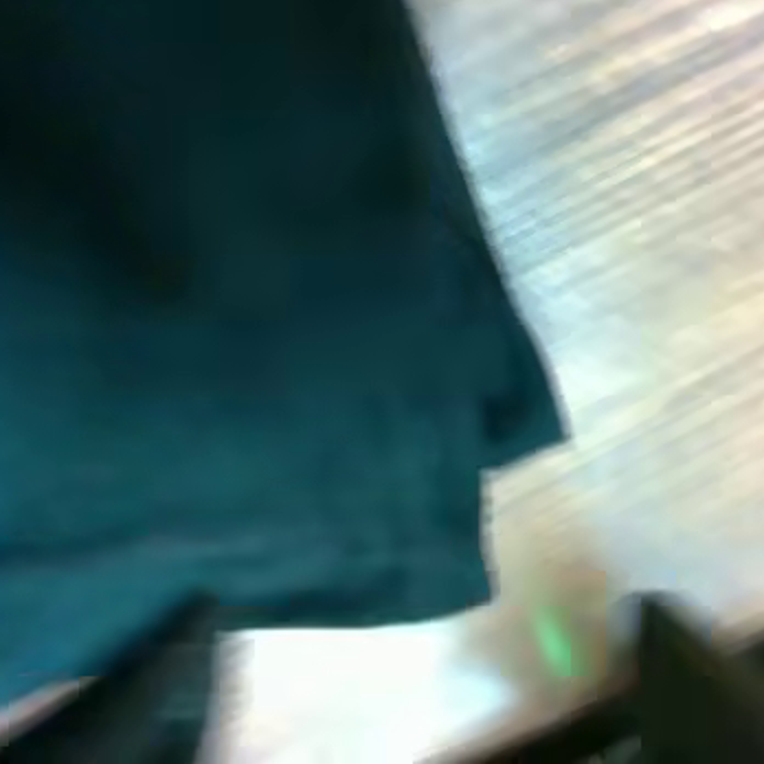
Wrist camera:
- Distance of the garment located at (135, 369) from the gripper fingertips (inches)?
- about 3.2 inches
